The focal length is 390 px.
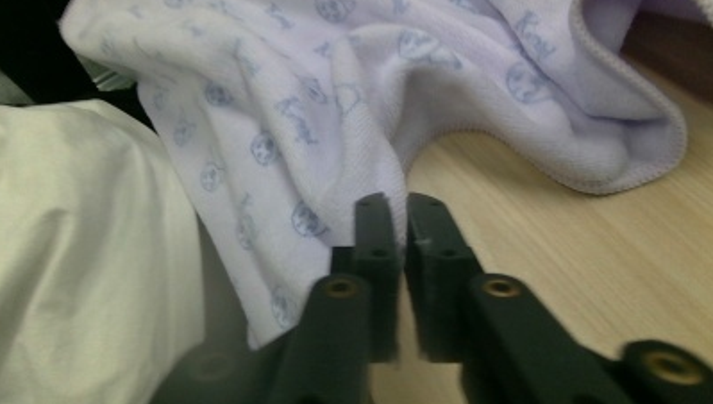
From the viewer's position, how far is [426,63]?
0.162 m

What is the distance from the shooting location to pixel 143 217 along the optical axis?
0.792 feet

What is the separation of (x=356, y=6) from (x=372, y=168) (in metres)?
0.104

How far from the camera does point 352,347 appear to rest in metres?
0.056

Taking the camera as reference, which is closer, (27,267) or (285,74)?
(285,74)

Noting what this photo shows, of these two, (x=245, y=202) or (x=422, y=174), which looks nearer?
(x=245, y=202)

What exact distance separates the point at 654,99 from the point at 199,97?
190 millimetres

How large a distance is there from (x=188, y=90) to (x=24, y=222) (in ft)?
0.368

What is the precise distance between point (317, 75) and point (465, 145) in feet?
0.253

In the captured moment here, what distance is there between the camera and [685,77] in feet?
0.582

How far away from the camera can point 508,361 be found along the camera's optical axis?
2.14 inches

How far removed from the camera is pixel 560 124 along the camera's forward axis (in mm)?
156

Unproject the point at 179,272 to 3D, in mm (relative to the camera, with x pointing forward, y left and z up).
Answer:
(226, 103, -41)

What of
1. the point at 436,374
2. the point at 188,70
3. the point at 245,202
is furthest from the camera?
the point at 188,70

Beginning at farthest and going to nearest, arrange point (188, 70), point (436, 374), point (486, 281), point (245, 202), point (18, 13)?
point (18, 13)
point (188, 70)
point (245, 202)
point (436, 374)
point (486, 281)

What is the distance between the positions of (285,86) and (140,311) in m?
0.145

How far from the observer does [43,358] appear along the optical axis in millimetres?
186

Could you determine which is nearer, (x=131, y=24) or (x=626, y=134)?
(x=626, y=134)

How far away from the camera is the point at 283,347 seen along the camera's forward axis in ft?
0.201

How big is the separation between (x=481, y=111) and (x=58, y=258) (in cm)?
22.1

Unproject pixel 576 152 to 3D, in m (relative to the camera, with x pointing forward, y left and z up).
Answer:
(0.152, -0.087, 0.019)

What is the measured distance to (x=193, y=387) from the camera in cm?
5.3

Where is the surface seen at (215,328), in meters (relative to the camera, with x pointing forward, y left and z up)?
(0.217, 0.079, -0.070)
